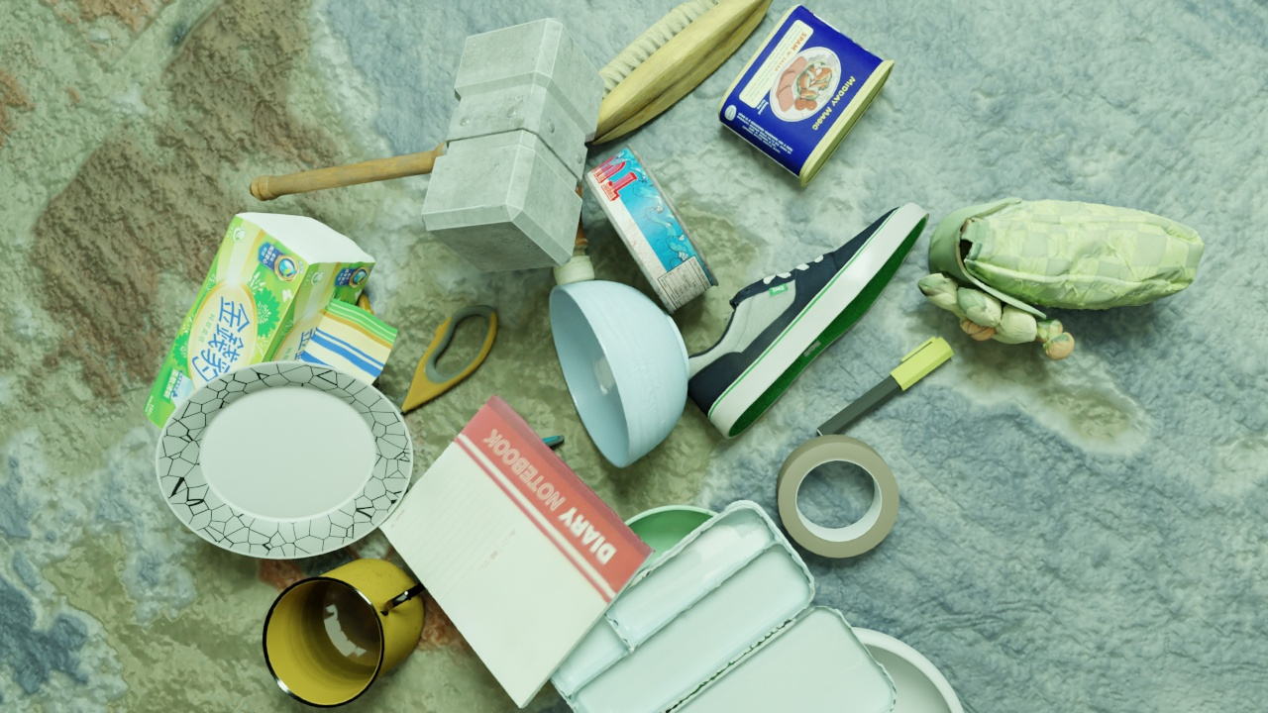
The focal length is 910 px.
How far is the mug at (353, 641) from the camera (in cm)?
74.6
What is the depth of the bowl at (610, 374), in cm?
71.2
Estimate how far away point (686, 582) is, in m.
0.684
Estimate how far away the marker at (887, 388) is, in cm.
73.8
